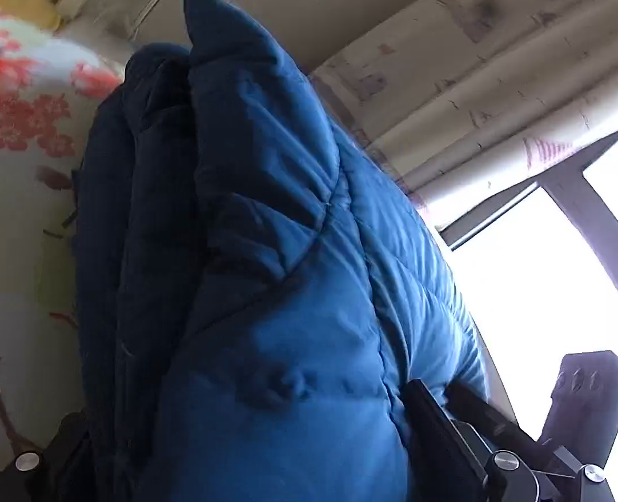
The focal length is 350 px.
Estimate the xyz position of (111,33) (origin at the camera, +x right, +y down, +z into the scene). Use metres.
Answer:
(-0.471, -0.580, 0.672)

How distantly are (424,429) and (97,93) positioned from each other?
0.953 feet

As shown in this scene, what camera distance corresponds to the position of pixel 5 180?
11.8cm

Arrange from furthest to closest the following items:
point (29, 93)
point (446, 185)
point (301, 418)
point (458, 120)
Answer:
point (458, 120) → point (446, 185) → point (29, 93) → point (301, 418)

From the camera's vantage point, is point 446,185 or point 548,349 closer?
point 446,185

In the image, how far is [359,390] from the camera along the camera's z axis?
0.075 metres

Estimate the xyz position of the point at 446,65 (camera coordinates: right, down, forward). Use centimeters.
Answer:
(35.9, -47.5, 76.1)

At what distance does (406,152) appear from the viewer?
717 mm

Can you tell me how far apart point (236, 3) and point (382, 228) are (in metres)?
1.035

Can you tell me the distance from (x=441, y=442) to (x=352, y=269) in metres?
0.053

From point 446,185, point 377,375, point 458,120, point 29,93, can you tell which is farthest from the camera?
point 458,120

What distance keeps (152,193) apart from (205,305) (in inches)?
1.45

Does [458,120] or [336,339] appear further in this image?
[458,120]

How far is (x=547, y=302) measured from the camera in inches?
32.59

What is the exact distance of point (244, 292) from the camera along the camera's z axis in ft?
0.248

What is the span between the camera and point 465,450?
0.074 meters

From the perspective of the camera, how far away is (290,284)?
3.10 inches

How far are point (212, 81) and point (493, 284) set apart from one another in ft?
3.461

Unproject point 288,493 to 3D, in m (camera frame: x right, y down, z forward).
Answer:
(-0.003, 0.043, 0.052)

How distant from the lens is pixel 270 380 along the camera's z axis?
6.4cm

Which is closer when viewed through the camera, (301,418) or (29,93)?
(301,418)

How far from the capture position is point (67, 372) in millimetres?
99

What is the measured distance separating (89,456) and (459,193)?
2.053 feet
